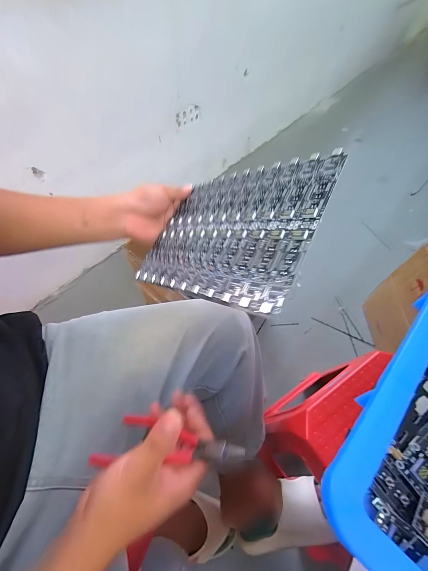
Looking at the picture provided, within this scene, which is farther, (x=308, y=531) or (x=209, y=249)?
(x=308, y=531)

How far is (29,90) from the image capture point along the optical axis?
100.4 centimetres

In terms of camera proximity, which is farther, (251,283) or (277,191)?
(277,191)

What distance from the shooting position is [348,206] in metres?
1.74

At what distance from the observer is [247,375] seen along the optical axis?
0.48 metres

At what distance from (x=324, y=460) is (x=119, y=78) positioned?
1314 mm

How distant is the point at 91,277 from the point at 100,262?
3.39 inches

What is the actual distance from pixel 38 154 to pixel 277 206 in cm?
139.5

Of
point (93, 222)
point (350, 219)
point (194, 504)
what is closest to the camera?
point (93, 222)

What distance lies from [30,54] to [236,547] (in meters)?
1.75

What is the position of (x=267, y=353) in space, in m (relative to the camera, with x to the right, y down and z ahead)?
(0.233, 0.294, 1.087)

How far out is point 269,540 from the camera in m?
0.55

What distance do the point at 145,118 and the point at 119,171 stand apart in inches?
13.53

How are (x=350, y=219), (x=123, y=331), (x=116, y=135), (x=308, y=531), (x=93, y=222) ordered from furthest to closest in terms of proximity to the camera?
(x=350, y=219) > (x=116, y=135) > (x=308, y=531) > (x=123, y=331) > (x=93, y=222)

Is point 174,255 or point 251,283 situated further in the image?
point 174,255

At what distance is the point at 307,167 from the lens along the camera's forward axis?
0.27 metres

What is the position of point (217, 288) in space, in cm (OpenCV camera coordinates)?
(0.4, 0.3, 25.8)

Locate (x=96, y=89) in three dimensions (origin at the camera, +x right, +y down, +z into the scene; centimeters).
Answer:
(-46.1, -76.5, 98.3)

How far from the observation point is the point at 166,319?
44.1cm

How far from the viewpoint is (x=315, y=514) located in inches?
20.74

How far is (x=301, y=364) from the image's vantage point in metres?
1.06

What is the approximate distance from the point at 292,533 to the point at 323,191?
2.225 ft

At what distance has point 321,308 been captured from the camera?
112.9 cm
